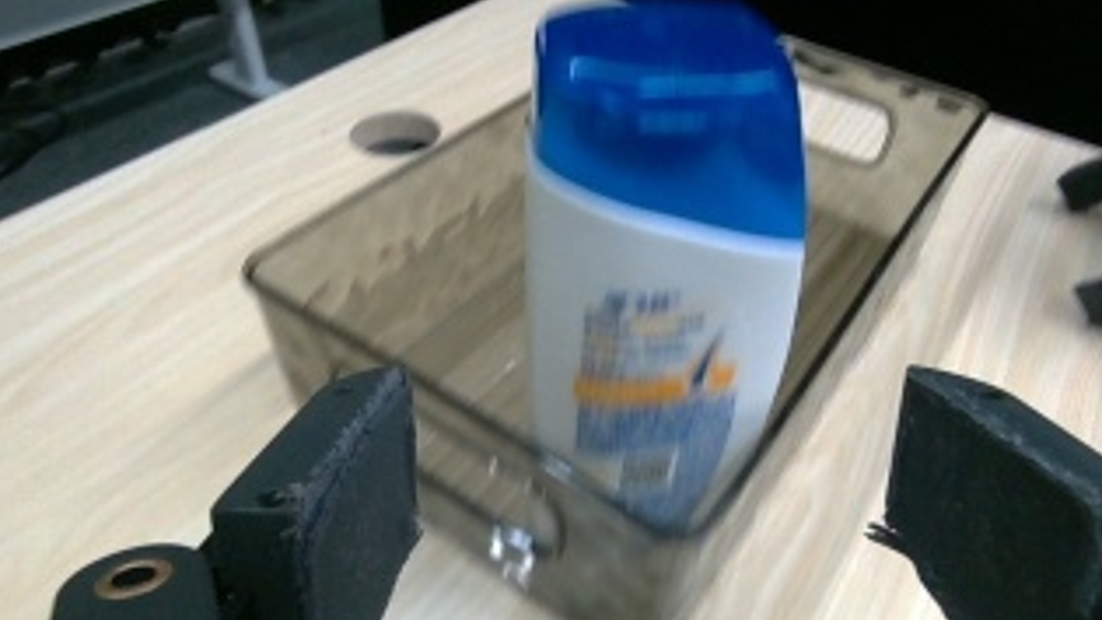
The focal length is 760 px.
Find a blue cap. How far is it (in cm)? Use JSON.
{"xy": [666, 127], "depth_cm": 12.2}
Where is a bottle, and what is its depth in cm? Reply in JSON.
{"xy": [666, 197], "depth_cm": 13.0}
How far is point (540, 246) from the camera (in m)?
0.147
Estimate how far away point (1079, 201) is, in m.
0.401
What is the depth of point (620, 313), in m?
0.146
